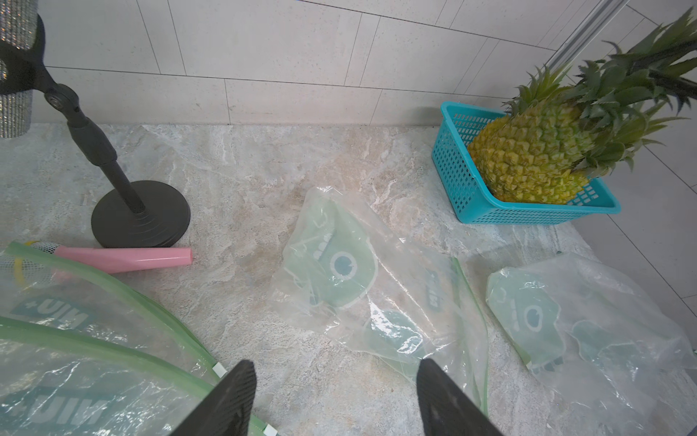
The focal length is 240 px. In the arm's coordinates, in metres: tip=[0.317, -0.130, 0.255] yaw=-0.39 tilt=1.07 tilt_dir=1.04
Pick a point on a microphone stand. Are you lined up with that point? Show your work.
Microphone stand: pixel (139, 222)
Going straight down, the gripper lands at: (288, 389)
Gap right in the image ≈ -0.216 m
Gap up in the image ≈ 0.175 m
Image right, in the arm's axes = (cos(yaw), sin(yaw)) = (cos(-0.39), sin(-0.39)) = (0.925, -0.380)
Image up, in the arm's axes = (-sin(yaw), cos(yaw)) = (0.380, 0.925)
Move = gap right · image right + gap up · image up = -0.216 · (0.925, -0.380) + 0.175 · (0.380, 0.925) = (-0.133, 0.244) m
Target = tip + move = (0.317, -0.130) + (-0.133, 0.244) = (0.184, 0.114) m
Distance to move = √((-0.133)² + 0.244²) = 0.278 m
Lined up (within 0.02 m)? 0.278 ≥ 0.02, so no
